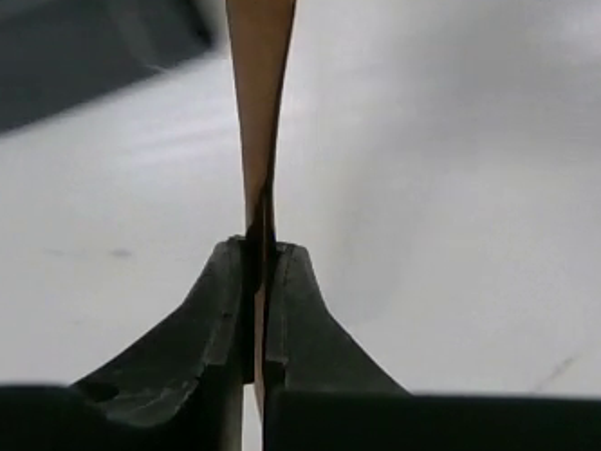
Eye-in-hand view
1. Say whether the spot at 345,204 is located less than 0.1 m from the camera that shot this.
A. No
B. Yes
A.
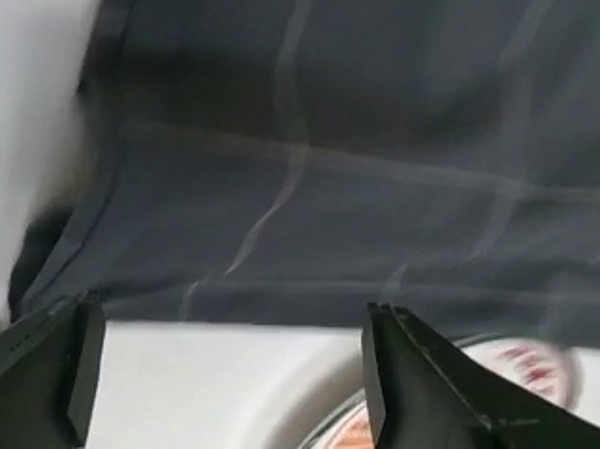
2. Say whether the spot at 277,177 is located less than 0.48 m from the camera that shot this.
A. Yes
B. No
A.
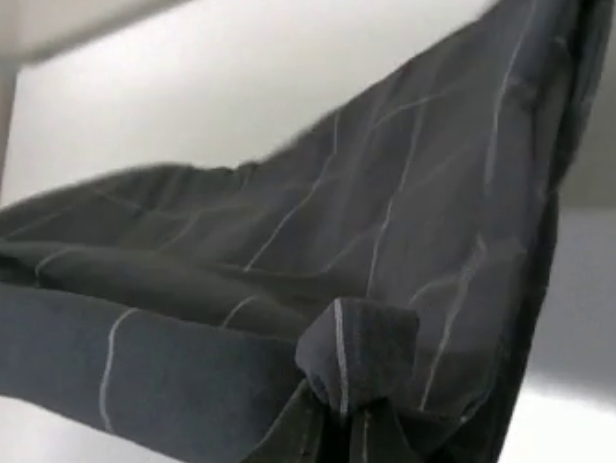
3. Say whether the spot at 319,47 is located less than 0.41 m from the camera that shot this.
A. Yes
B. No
B.
